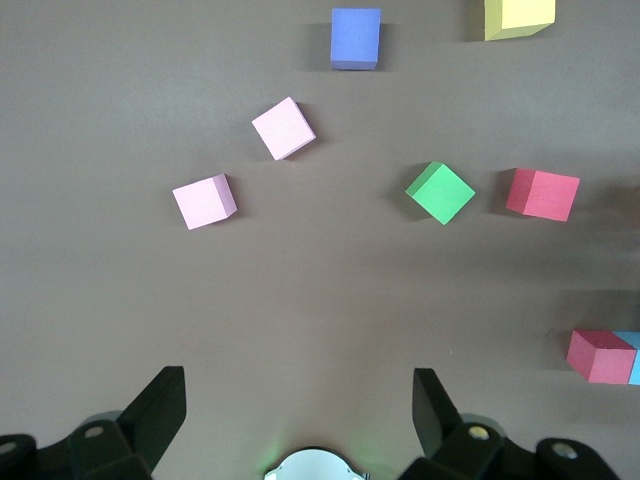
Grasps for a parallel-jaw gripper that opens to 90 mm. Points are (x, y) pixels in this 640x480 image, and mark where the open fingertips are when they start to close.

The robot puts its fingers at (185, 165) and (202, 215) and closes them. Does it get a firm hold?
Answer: No

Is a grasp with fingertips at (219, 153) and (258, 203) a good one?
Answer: No

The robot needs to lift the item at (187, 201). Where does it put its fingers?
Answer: [[196, 171], [217, 229]]

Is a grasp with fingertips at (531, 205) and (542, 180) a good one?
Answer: No

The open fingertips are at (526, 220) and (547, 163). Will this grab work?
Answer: Yes

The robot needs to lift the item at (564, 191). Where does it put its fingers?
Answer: [[532, 220], [550, 166]]

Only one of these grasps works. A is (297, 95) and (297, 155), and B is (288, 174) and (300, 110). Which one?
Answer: A

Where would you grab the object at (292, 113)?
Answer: [[261, 145], [310, 113]]

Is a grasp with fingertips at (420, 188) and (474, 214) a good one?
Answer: No

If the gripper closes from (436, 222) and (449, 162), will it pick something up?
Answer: Yes

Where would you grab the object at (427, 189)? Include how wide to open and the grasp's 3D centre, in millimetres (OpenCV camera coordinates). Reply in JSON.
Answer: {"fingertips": [[422, 217], [456, 167]], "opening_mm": 84, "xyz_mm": [166, -74, 556]}

